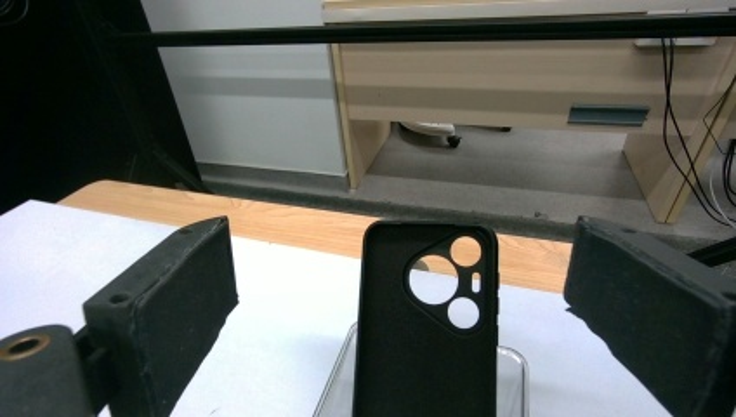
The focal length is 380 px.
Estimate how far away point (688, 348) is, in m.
0.063
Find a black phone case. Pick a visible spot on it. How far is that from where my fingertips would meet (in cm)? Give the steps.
Where the fingertips would meet: at (397, 230), depth ~ 11.2 cm
Black phone case: at (426, 360), depth ~ 21.1 cm
Ahead = object depth - fingertip depth = 21.1 - 11.2 = 9.9 cm
Right of the fingertips ~ 2.4 cm
Down from the fingertips ~ 7.9 cm
Distance = sqrt(ahead**2 + right**2 + down**2) = sqrt(9.9**2 + 2.4**2 + 7.9**2) = 12.9 cm
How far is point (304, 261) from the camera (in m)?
0.386
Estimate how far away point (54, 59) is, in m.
1.213
